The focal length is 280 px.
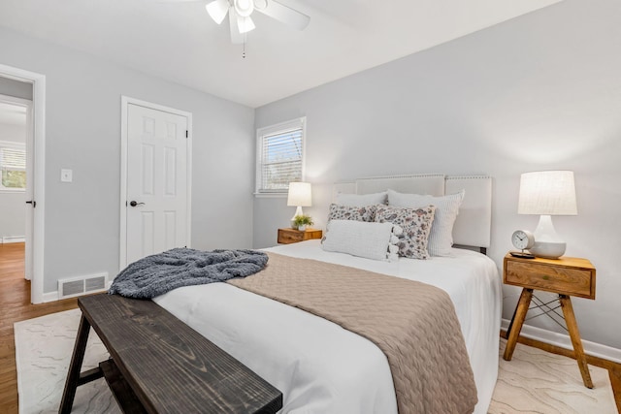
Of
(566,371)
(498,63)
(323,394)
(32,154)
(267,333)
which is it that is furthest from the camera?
(32,154)

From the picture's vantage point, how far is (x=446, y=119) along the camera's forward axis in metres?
2.58

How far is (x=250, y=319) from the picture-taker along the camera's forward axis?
93 centimetres

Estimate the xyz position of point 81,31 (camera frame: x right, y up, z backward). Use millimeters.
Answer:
(-2062, 1578, -2525)

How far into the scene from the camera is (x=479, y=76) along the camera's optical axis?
240cm

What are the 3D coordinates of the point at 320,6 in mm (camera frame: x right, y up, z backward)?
(77, 1516, -2121)

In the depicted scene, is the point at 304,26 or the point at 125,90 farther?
the point at 125,90

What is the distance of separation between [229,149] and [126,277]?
2.93 m

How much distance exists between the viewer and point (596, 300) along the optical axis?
195cm

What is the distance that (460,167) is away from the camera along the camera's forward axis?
250cm

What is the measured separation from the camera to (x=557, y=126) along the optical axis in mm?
2072

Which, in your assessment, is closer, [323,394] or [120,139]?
[323,394]

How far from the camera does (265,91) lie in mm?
3818

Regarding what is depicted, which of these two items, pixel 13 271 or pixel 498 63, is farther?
pixel 13 271

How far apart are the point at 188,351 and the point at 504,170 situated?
2.53 m

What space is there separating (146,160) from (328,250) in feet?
8.41

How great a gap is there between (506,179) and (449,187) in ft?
1.38

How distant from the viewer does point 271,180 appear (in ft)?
14.2

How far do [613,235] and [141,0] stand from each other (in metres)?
3.73

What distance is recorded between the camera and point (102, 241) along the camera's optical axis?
305 centimetres

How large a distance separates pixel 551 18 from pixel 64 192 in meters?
4.46

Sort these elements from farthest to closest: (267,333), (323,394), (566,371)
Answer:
(566,371)
(267,333)
(323,394)

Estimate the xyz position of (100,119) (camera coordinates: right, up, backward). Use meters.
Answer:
(-2.25, 0.93, -3.01)
